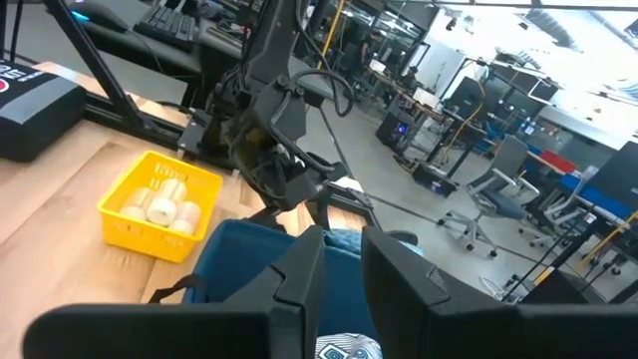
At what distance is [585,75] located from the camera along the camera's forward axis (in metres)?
4.240

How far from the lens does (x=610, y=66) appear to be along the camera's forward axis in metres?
4.114

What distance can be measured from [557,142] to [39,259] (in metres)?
5.610

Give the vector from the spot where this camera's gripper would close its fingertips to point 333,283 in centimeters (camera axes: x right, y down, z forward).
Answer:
(0.7, 8.4, 21.5)

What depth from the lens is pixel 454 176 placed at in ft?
13.548

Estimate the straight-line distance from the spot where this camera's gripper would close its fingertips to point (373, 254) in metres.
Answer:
0.017

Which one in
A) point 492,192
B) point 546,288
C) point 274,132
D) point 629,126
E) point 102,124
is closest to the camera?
point 274,132

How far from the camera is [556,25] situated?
13.842 ft

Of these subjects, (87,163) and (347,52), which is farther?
(347,52)

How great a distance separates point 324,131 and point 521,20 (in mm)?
3194

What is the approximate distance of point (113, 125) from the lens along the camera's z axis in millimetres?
559

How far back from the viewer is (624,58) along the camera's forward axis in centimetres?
403.8

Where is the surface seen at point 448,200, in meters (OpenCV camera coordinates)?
(1.649, 0.245, 4.037)

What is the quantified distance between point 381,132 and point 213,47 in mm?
4185

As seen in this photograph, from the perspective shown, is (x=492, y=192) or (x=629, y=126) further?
(x=629, y=126)

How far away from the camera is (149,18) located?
0.931 m

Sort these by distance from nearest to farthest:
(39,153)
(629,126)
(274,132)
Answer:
(274,132) → (39,153) → (629,126)

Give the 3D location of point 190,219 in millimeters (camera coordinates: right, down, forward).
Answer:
(-161, 49, 414)

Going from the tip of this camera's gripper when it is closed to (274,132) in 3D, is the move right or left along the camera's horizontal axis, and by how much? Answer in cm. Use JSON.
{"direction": "left", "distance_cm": 5.5}

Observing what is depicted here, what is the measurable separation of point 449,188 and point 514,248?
0.990m

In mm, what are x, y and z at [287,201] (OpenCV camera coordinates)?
(-34, 24, 382)

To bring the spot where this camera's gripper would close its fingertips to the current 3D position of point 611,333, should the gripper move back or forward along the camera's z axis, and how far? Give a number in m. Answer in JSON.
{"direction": "back", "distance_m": 0.073}

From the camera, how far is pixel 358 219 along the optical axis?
723mm

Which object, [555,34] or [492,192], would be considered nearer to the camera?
[492,192]

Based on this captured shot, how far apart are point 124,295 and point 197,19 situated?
1.122 meters

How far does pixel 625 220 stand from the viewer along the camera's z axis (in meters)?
2.227

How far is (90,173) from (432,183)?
12.976ft
